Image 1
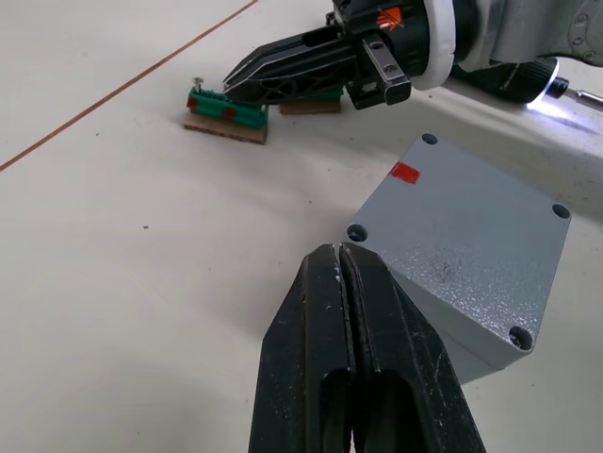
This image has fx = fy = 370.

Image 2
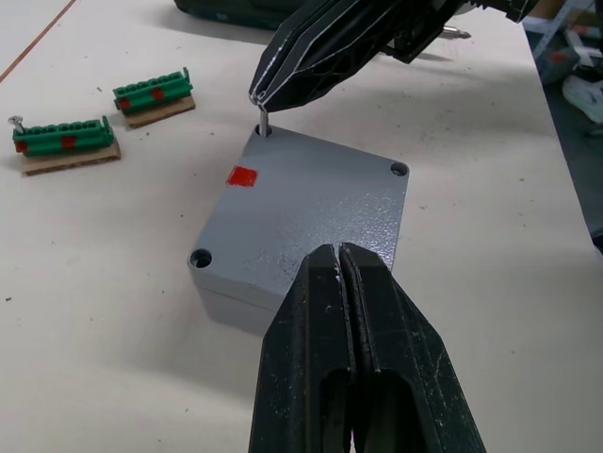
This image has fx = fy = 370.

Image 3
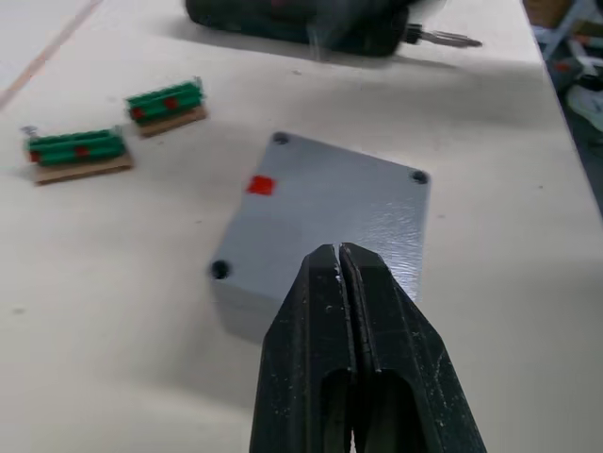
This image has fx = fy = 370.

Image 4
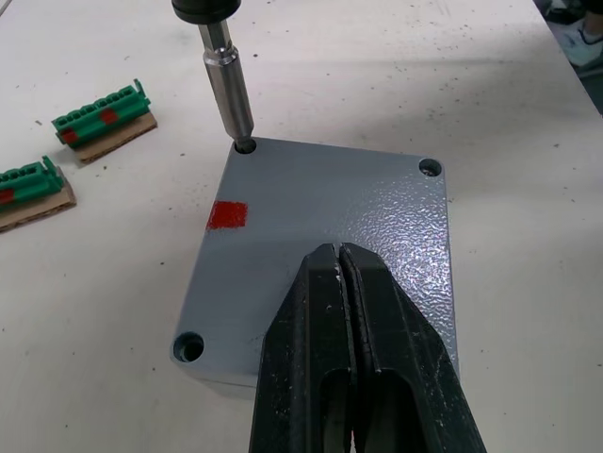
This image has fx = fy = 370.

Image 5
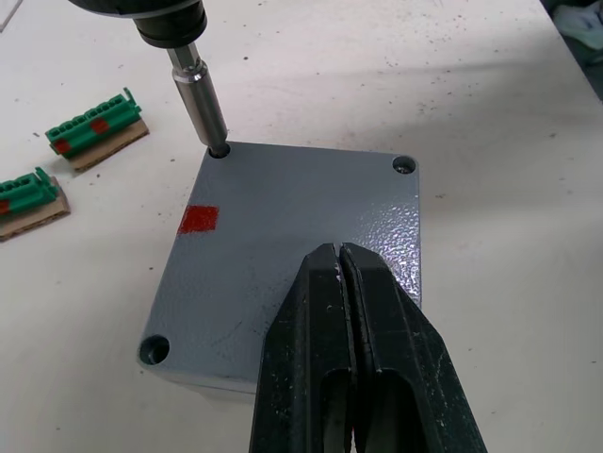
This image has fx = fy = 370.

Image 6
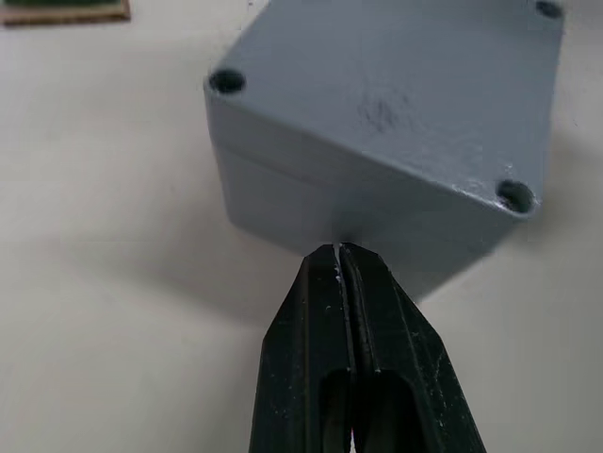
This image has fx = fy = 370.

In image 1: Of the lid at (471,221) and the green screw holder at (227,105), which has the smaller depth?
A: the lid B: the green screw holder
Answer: A
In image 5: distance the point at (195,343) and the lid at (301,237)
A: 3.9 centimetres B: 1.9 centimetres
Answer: A
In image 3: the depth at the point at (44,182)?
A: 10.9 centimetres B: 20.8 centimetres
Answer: B
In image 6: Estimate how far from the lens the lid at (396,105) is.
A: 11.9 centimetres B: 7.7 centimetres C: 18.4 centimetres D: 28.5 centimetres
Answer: B
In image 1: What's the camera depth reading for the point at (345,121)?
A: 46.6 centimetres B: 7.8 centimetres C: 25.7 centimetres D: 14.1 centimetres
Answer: C
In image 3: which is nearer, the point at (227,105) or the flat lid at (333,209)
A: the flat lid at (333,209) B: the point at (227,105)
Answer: A
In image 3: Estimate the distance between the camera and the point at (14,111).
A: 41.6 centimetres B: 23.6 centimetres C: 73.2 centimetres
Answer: B
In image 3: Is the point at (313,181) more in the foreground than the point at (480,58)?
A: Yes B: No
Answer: A
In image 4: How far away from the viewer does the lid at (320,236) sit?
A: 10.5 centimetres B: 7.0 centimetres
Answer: A
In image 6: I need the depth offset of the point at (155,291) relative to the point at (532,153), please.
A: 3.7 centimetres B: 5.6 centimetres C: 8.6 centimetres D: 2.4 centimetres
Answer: A
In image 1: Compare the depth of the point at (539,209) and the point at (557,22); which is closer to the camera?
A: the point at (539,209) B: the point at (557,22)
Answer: A
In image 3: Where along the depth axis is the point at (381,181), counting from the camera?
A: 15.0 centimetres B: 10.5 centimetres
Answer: A
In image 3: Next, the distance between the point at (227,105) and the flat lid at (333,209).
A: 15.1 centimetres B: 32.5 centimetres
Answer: A
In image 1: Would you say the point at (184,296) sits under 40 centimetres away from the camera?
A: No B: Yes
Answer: B
